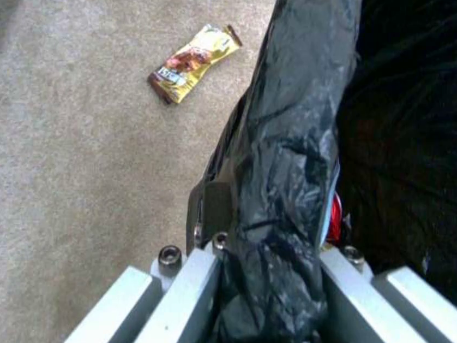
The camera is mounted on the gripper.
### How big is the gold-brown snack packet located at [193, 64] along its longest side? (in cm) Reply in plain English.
19.8 cm.

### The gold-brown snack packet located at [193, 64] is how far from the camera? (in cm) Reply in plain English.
53.6 cm or so.

